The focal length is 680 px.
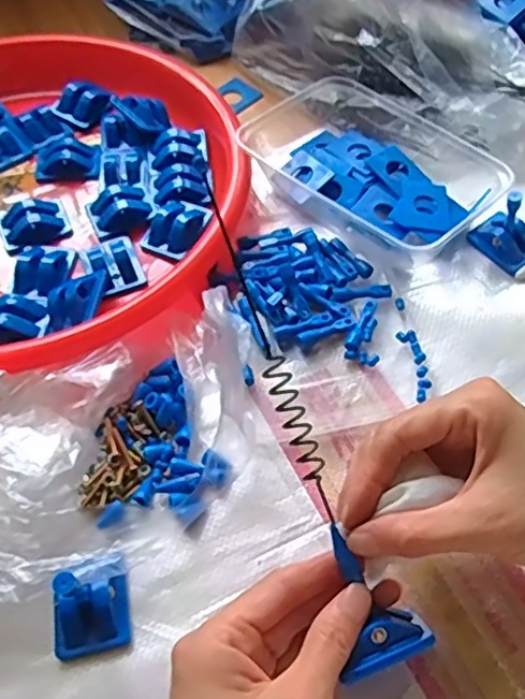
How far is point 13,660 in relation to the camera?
1.076 feet

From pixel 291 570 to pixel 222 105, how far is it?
1.145ft

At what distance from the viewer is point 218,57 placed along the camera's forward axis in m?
0.589

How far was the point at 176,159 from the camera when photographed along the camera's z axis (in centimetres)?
50.3

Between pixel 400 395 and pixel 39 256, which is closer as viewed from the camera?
pixel 400 395

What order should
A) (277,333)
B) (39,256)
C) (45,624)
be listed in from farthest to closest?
(39,256), (277,333), (45,624)

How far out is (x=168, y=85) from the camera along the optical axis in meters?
0.531

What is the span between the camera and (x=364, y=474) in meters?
0.289

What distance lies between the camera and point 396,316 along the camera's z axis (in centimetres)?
42.0

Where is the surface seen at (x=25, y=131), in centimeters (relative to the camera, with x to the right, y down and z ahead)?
(-17.5, -16.2, 53.4)

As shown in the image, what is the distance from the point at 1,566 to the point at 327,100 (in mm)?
389

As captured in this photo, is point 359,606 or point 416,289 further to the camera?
point 416,289

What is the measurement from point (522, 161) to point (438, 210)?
0.092 m

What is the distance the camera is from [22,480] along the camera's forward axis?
34.4 cm

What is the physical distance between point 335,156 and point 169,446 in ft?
0.799

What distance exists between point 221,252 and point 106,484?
16.9 centimetres

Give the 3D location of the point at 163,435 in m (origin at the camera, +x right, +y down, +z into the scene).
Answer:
(-0.054, 0.048, 0.387)

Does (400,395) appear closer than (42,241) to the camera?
Yes

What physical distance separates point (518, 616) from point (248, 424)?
0.163 m

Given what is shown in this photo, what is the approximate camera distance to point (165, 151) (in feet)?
1.667

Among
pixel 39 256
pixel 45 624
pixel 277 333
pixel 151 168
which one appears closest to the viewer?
pixel 45 624

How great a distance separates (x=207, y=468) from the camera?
36.6 cm

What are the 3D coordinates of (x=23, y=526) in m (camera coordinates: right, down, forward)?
(-0.112, 0.084, 0.336)
